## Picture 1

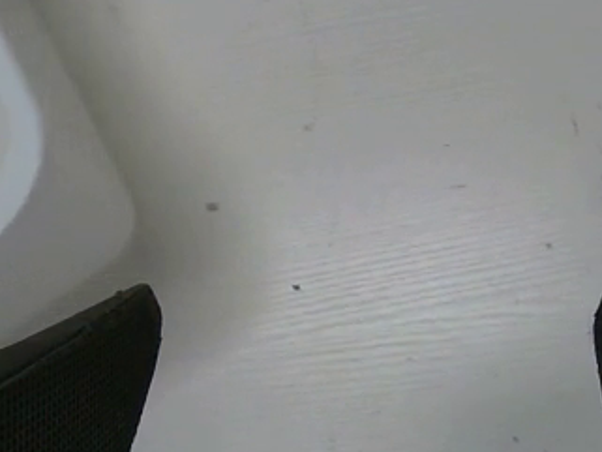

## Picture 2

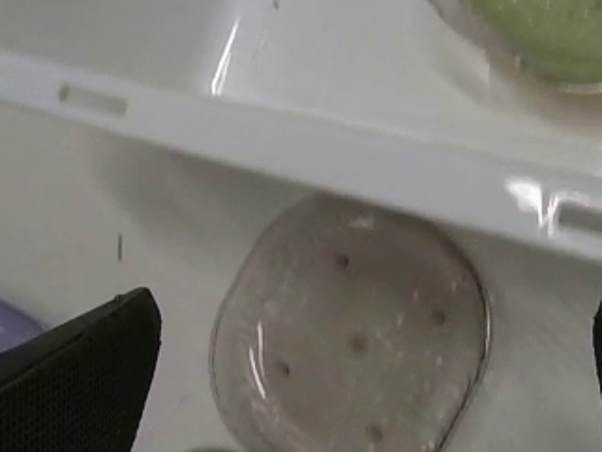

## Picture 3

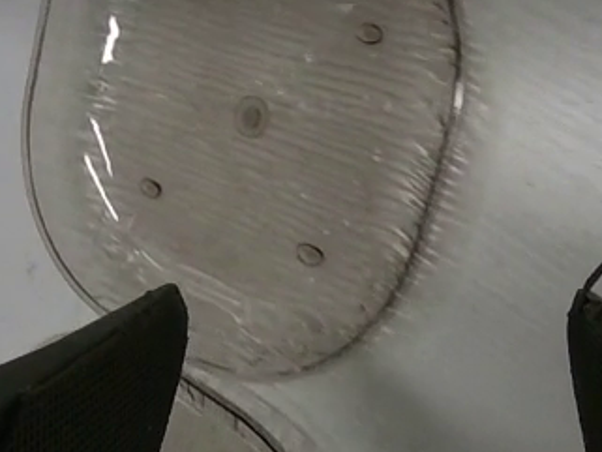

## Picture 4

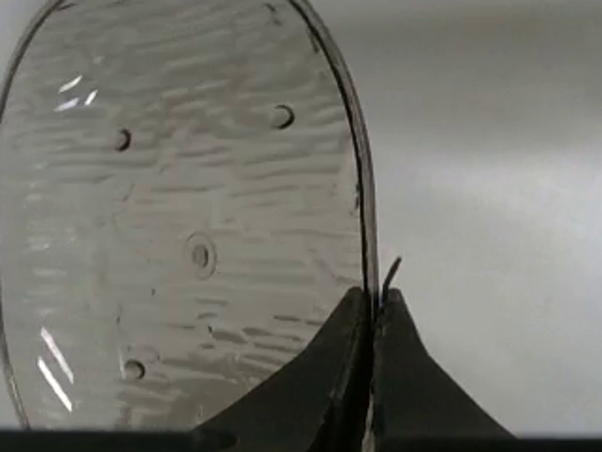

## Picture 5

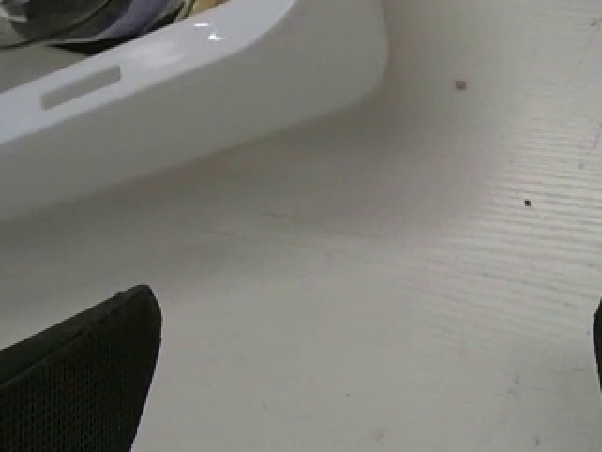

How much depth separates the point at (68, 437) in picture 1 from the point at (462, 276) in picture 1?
27.7 centimeters

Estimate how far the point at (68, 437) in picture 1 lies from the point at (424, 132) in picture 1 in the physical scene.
33.4 centimeters

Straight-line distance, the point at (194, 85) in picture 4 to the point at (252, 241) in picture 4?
4.6 centimeters

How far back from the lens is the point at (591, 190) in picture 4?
33.4 centimeters

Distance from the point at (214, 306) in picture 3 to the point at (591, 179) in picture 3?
12.3 centimeters

